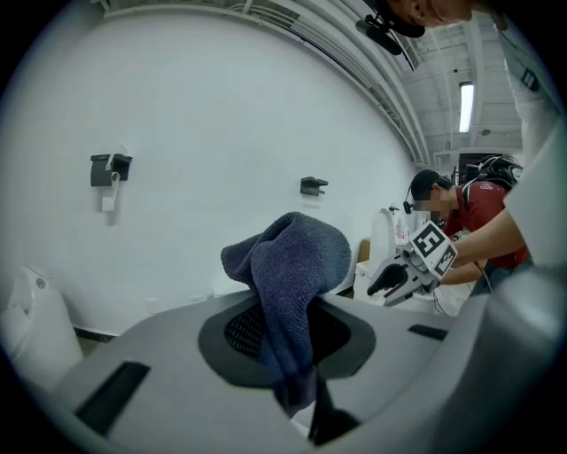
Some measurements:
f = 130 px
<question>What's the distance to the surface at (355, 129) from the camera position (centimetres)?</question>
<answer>112.0 centimetres or so.</answer>
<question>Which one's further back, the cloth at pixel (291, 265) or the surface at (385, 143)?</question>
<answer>The surface at (385, 143) lies farther out.</answer>
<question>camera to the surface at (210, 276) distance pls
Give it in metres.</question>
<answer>I'd estimate 0.630 metres.</answer>
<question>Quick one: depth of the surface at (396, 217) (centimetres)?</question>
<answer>That's 181.0 centimetres.</answer>
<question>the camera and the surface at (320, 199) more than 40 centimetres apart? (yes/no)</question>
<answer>yes</answer>
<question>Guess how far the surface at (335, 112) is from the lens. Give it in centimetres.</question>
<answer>Its depth is about 95.3 centimetres.</answer>
